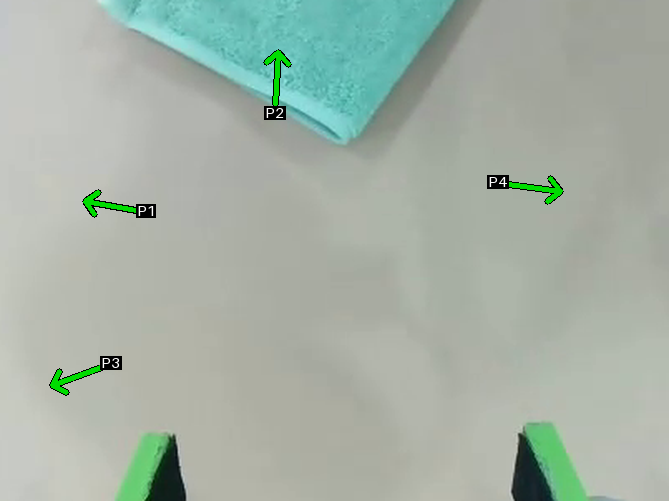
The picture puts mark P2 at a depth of three hundred six millimetres.
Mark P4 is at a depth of two hundred ninety-two millimetres.
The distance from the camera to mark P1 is three hundred eleven millimetres.
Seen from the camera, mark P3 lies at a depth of three hundred nine millimetres.
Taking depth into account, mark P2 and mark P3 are two hundred twenty-one millimetres apart.
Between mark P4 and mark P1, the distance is two hundred fifty-two millimetres.
